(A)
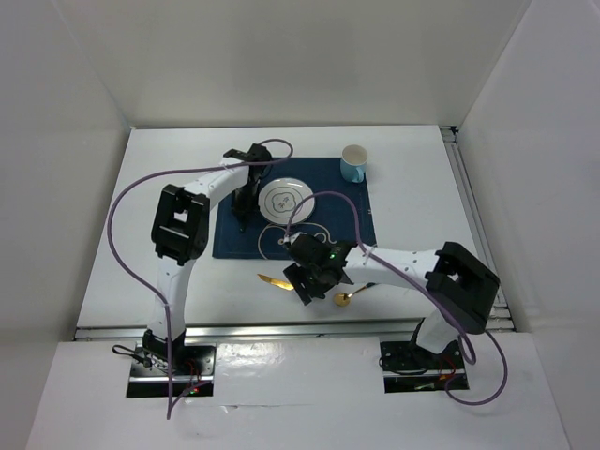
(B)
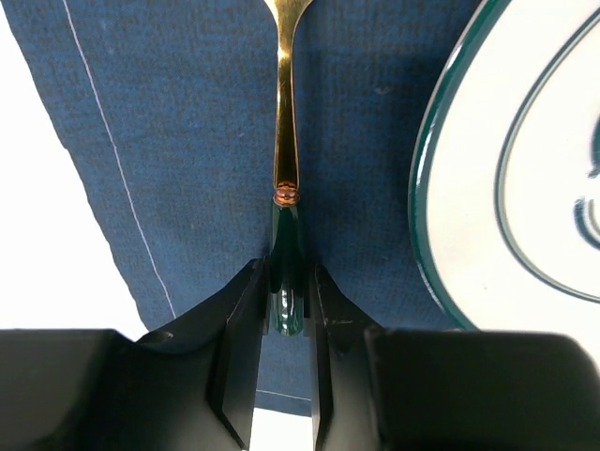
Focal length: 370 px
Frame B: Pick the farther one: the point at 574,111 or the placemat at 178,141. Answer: the placemat at 178,141
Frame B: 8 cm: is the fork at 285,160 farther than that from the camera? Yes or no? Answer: yes
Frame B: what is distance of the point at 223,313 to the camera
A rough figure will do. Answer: 9 cm
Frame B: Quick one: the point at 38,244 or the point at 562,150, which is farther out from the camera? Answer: the point at 38,244
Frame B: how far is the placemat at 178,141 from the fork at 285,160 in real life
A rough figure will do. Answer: 4 cm
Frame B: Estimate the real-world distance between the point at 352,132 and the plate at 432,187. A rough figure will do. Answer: 3 cm
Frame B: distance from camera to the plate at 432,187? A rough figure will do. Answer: 11 cm
